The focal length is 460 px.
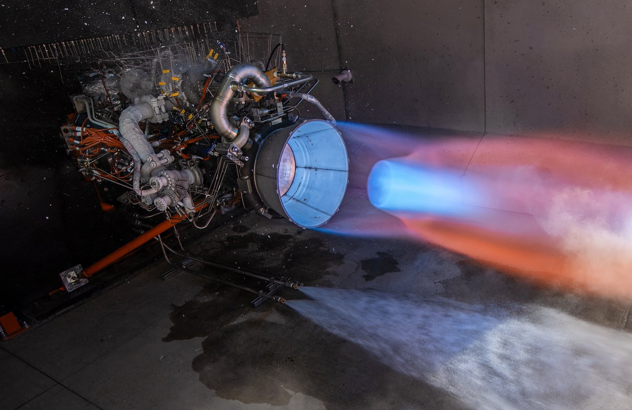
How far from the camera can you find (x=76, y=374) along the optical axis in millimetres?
4178

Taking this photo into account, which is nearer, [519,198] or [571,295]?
[571,295]

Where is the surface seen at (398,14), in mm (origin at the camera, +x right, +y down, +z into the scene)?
(1115, -2561, 6006)

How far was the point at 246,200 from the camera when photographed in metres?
4.84

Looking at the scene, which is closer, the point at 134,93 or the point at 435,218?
the point at 134,93

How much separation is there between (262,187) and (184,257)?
1.88 metres

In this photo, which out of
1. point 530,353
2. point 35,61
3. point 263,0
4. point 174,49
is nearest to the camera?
point 530,353

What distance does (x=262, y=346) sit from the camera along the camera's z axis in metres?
4.13

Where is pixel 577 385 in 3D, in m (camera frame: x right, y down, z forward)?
(1.88, 1.29, 3.30)

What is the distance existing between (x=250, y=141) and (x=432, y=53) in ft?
9.88

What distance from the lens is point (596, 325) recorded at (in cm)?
385

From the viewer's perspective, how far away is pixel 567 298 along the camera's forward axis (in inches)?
165

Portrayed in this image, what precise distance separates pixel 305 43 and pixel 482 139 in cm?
301

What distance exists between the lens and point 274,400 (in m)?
3.58

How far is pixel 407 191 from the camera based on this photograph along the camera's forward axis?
6.67 m

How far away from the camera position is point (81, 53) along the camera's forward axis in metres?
4.59

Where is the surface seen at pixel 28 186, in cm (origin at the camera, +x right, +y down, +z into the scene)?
(-277, -19, 463)

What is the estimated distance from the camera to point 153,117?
14.7ft

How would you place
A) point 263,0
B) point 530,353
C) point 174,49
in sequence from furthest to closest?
point 263,0 > point 174,49 > point 530,353

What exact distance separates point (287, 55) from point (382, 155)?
7.25ft

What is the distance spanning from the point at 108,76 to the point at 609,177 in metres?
5.49

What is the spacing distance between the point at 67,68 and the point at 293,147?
7.76 feet

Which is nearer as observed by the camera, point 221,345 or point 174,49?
point 221,345
